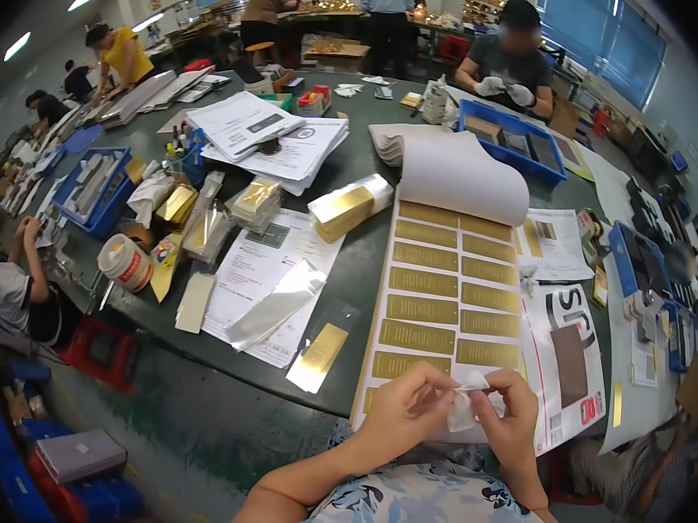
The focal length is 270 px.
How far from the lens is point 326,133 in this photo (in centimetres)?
56.2

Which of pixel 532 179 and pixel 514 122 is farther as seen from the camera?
pixel 514 122

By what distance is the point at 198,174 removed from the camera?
58.3 cm

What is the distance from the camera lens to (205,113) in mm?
590

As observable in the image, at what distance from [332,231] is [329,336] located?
0.191 m

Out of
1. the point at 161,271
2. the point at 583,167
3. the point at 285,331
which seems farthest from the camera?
the point at 583,167

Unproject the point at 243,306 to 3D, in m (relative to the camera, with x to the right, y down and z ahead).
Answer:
(-0.186, 0.079, 0.445)

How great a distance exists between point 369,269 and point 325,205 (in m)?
0.140

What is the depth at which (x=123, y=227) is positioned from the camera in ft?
1.519

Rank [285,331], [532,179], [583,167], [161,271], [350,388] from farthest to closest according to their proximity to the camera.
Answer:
[583,167]
[532,179]
[161,271]
[285,331]
[350,388]

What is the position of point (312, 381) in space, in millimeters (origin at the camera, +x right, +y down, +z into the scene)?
(-57, 188, 387)

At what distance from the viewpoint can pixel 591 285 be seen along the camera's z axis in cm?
45.4

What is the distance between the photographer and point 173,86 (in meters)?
0.891

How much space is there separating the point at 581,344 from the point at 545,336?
0.113 meters

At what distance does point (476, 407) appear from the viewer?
21.9 cm

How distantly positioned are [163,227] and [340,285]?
446mm

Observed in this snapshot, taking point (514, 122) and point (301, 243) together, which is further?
point (514, 122)

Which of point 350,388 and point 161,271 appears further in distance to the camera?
point 161,271

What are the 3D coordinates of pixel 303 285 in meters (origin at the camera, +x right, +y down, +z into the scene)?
(-0.079, 0.042, 0.464)

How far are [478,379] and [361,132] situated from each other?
671mm

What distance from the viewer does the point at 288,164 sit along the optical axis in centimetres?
52.6

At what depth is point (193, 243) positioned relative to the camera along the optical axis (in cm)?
44.6

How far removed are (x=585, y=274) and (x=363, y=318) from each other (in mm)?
562
